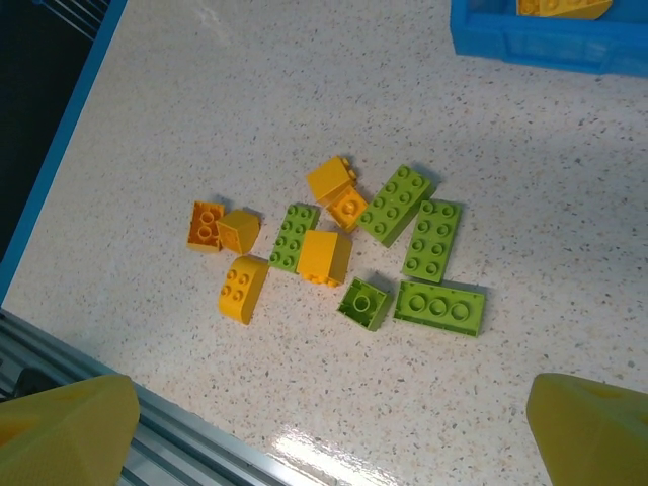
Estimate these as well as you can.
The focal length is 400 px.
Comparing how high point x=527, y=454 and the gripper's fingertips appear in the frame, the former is lower.
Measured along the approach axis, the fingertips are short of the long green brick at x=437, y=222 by 22.6 cm.
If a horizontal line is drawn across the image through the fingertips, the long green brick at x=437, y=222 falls above it.
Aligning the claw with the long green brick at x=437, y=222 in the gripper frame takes 8.8 cm to the right and 5.0 cm down.
